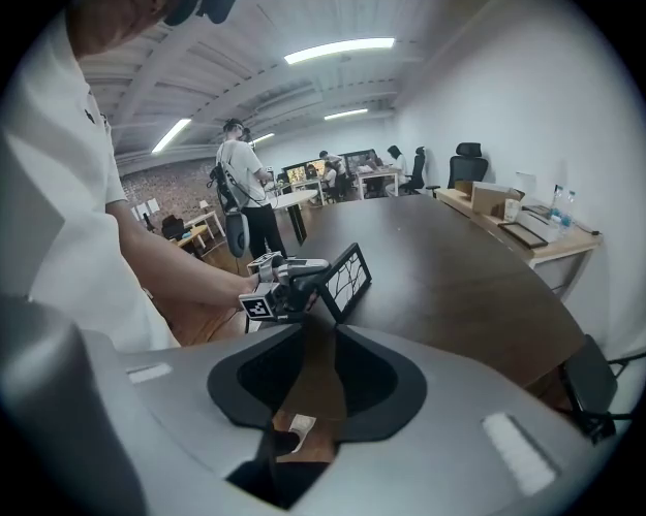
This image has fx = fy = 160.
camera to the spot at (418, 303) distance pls The spot at (418, 303) sits about 30.2 cm away.
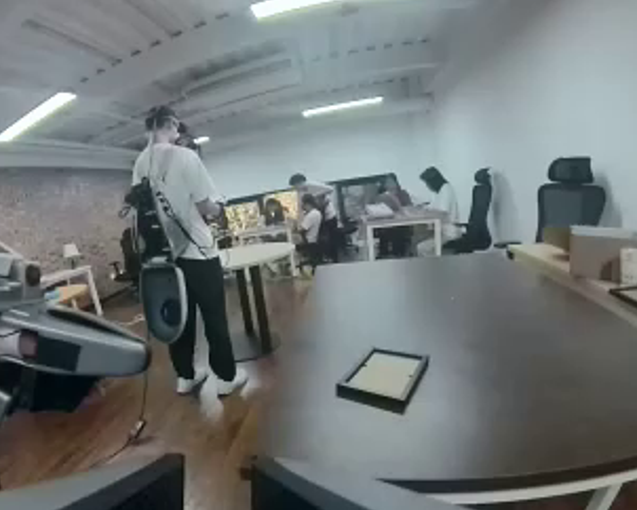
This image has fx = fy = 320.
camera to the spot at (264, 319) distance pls The spot at (264, 319) sits about 223.4 cm away.
